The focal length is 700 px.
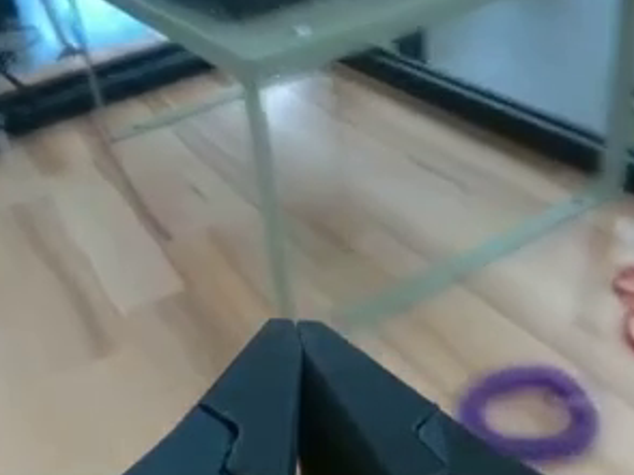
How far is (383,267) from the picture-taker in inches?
15.65

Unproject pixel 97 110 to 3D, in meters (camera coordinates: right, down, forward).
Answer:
(-0.203, -0.117, 0.625)

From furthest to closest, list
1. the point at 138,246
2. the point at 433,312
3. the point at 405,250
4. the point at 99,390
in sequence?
the point at 138,246, the point at 405,250, the point at 433,312, the point at 99,390

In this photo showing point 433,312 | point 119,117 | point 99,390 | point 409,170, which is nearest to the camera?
point 99,390

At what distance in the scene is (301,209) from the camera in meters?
0.46

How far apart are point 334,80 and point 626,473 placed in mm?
431

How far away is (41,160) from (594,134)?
0.42m

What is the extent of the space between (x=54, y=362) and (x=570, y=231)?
0.959 feet

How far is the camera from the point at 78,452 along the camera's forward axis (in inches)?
12.01

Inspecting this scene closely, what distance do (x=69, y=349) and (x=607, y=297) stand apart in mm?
276

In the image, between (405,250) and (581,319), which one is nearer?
(581,319)

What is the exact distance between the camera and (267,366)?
3.40 inches

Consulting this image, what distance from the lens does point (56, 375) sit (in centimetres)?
34.7

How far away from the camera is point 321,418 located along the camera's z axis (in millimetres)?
84

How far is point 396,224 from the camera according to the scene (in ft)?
1.41

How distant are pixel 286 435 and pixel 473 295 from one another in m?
0.31

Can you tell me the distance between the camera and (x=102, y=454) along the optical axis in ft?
0.99

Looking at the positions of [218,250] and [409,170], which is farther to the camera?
[409,170]

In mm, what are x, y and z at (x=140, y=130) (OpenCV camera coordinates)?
(-152, -92, 585)

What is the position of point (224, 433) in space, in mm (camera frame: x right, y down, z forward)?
(-9, 19, 68)

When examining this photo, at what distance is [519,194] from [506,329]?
12.5cm

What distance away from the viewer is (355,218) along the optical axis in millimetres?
442

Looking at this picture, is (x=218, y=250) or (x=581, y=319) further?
(x=218, y=250)
